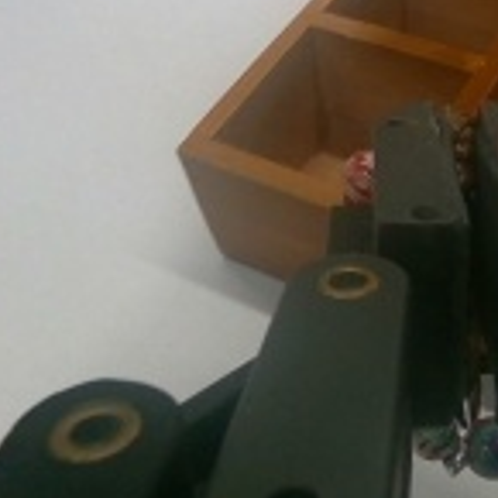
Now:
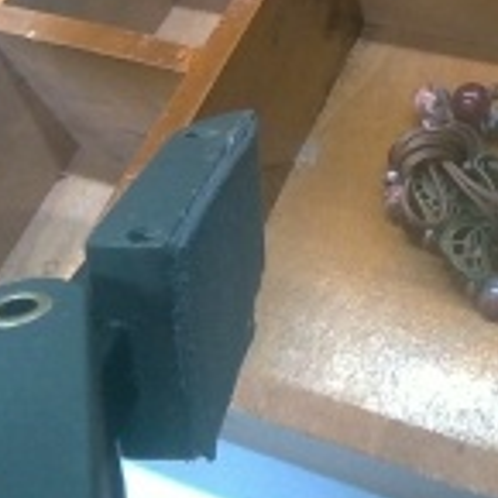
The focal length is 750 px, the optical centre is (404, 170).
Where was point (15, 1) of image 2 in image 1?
[331, 10]
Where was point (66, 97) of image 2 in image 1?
[349, 88]
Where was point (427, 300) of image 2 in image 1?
out of view
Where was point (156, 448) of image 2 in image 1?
on the gripper
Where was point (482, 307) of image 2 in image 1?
out of view
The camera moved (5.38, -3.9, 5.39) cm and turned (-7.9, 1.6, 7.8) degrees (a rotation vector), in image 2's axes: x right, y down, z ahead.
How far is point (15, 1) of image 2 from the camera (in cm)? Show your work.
Match in image 1: (331, 10)
Lens distortion: small
Corrected for the turn = (331, 10) rotated by (7.9, -1.6, -7.8) degrees = (277, -89)
Shift in x = 277 - 15 = 262 px
Pixels from centre = 277 - 404 = -127 px
Depth = (focal length * move right - pixels from centre * move ahead) / shift = (750 * 5.38 - (-127) * 5.39) / 262 = (4035 - (-684.53)) / 262 = 4719.53 / 262 = 18.0 cm
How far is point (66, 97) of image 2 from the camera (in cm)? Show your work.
Match in image 1: (349, 88)
Lens distortion: small
Corrected for the turn = (349, 88) rotated by (7.9, -1.6, -7.8) degrees = (308, -9)
Shift in x = 308 - 66 = 242 px
Pixels from centre = 308 - 404 = -96 px
Depth = (focal length * move right - pixels from centre * move ahead) / shift = (750 * 5.38 - (-96) * 5.39) / 242 = (4035 - (-517.44)) / 242 = 4552.44 / 242 = 18.8 cm
